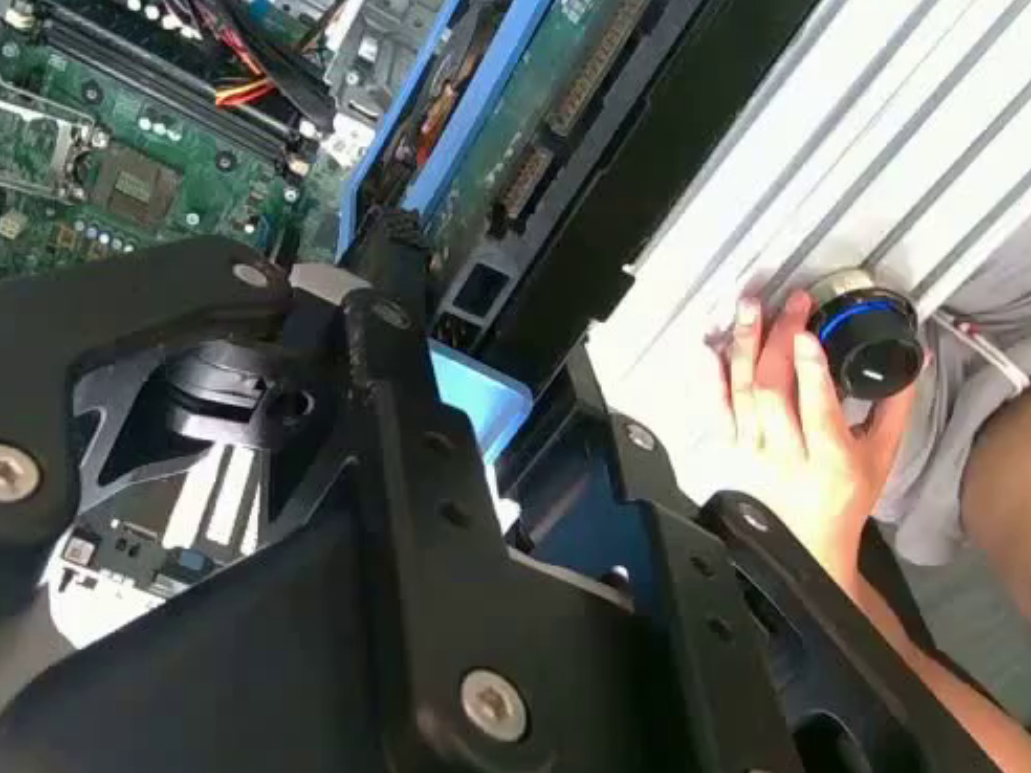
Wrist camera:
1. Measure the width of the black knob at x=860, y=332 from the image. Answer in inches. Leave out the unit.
2.1
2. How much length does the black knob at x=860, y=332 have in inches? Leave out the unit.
3.0
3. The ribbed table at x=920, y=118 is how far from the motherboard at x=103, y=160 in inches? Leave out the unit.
17.3
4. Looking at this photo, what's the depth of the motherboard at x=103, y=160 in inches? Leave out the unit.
17.5
